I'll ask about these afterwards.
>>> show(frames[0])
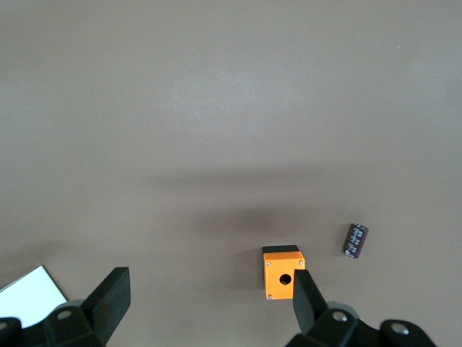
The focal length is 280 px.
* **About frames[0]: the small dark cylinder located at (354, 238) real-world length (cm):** 6.7
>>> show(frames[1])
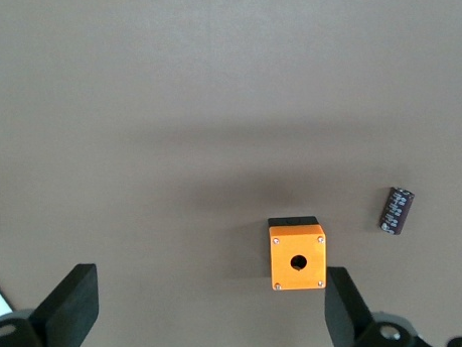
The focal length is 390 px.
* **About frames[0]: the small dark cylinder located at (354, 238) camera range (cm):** 53.9
